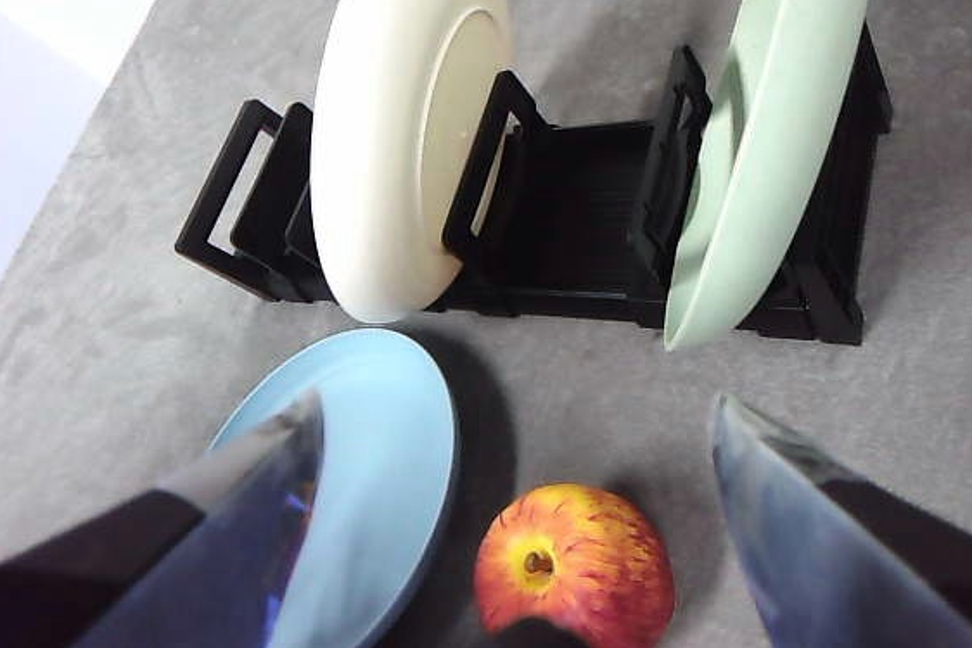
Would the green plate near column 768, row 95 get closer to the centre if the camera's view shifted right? yes
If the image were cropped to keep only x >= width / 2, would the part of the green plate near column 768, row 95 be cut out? no
